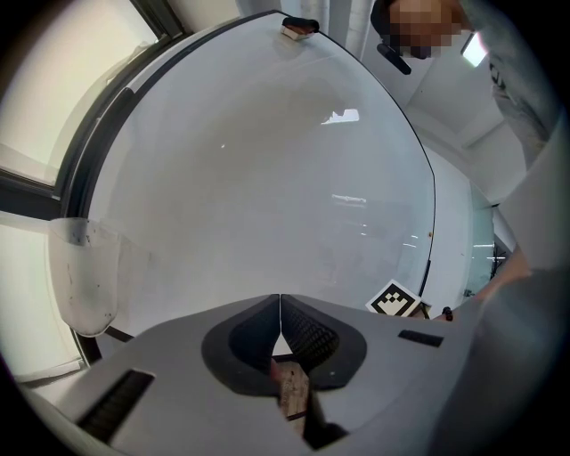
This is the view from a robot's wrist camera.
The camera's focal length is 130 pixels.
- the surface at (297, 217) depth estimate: 25 centimeters
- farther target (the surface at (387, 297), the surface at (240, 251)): the surface at (240, 251)
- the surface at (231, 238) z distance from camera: 26 centimeters
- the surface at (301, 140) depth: 23 centimeters
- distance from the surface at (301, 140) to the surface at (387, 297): 31 centimeters
